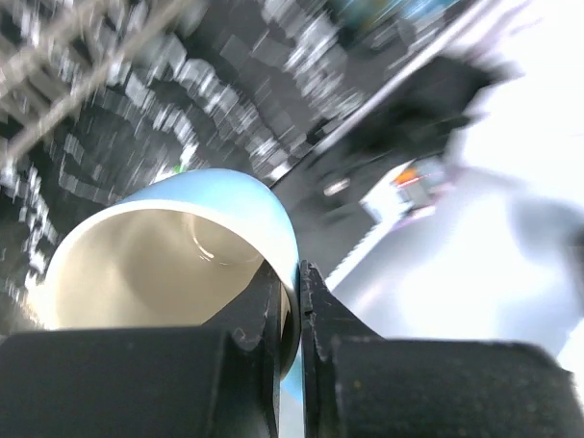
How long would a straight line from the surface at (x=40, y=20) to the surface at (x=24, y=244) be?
It's about 0.196 m.
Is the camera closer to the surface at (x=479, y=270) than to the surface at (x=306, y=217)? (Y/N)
N
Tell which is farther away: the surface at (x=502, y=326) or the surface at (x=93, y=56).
The surface at (x=502, y=326) lies farther out.
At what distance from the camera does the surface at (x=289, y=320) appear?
The surface at (x=289, y=320) sits about 0.120 m away.
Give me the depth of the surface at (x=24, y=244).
The surface at (x=24, y=244) sits about 0.326 m away.
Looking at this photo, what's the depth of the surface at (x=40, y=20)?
Close to 0.331 m.
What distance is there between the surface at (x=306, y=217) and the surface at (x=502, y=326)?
Straight line: 0.342 m.
